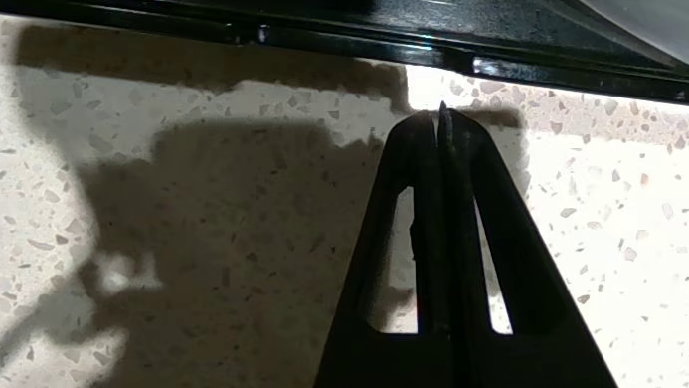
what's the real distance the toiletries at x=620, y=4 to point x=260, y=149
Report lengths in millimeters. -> Around 101 millimeters, point to point.
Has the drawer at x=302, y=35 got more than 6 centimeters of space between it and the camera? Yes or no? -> Yes.
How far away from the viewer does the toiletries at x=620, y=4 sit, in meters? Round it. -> The depth is 0.13 meters.
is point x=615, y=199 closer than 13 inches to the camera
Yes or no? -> Yes.
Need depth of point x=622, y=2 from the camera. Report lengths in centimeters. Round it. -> I'd say 13 centimeters.
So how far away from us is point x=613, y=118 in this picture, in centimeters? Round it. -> Roughly 18 centimeters.
